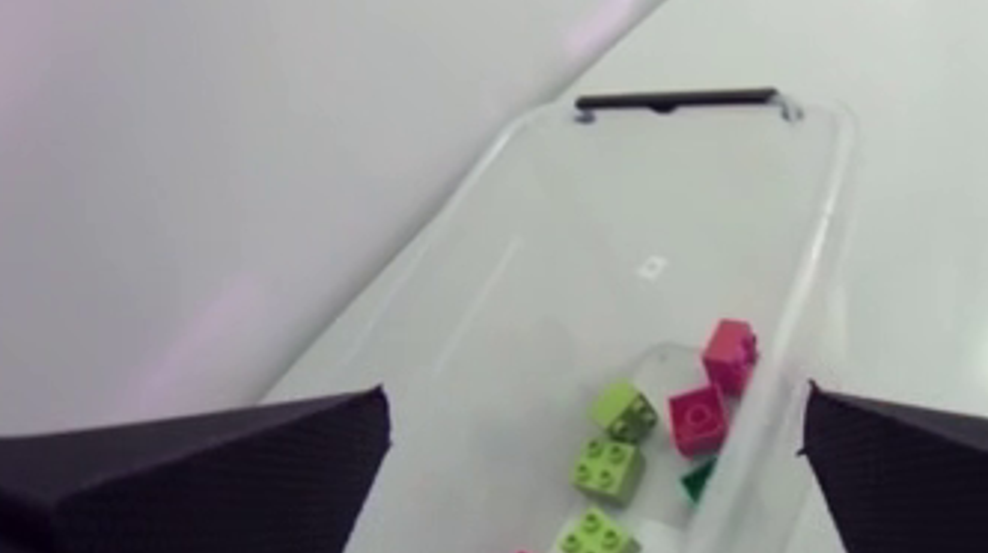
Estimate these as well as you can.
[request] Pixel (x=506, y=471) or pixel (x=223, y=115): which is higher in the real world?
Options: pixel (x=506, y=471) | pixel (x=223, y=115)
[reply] pixel (x=223, y=115)
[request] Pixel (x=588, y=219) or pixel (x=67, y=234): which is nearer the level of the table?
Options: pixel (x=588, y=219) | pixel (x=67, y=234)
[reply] pixel (x=588, y=219)
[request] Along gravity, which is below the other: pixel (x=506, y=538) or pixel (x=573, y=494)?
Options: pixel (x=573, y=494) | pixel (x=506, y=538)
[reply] pixel (x=573, y=494)
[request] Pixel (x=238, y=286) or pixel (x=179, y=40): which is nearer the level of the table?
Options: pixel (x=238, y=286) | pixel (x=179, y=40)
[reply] pixel (x=238, y=286)
